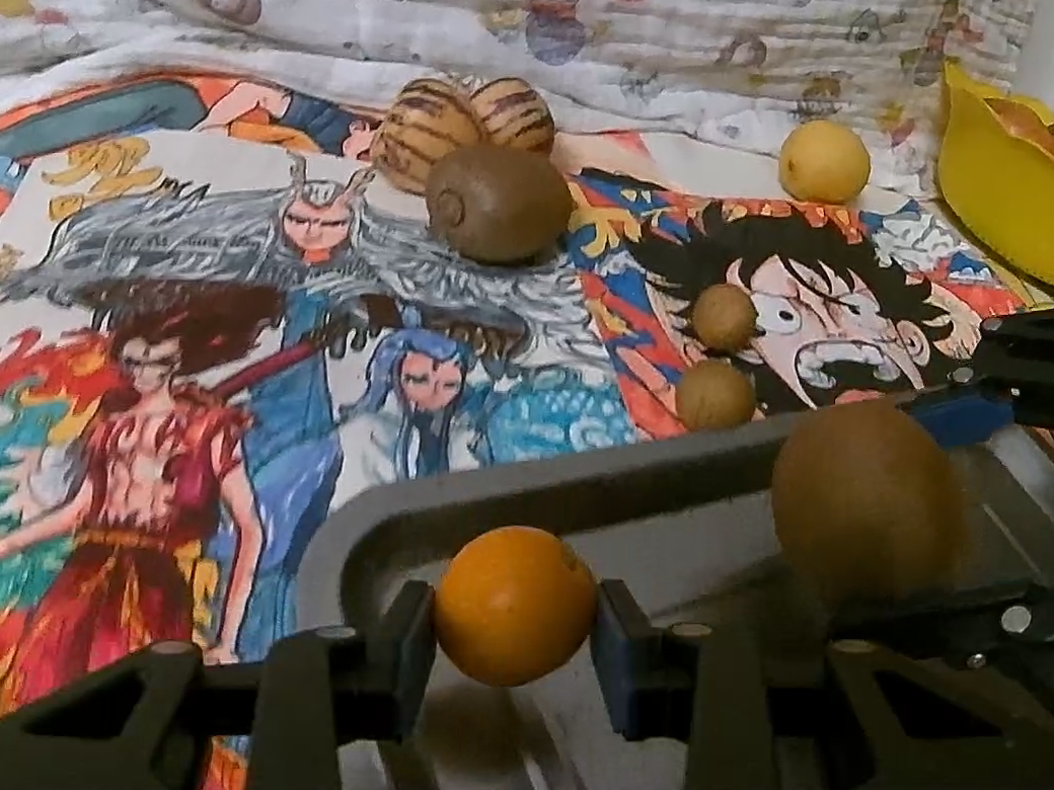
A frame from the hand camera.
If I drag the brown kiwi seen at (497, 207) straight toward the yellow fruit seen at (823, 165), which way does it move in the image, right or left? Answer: right
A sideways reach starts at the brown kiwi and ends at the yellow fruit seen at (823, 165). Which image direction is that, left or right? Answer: right
